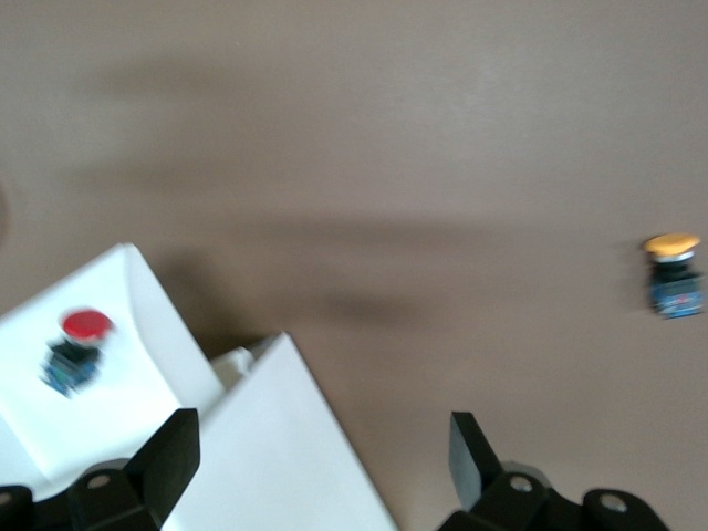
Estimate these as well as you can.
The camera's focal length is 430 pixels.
Along the approach direction, how far is the red-capped button seen at column 86, row 325 past the fingertips? roughly 8.9 in
Exercise: find the lateral displacement from the fingertips to the yellow-capped button seen at column 675, row 243. 12.7 in right
For alignment with the red-capped button seen at column 86, row 325, would you move the gripper left or right? left
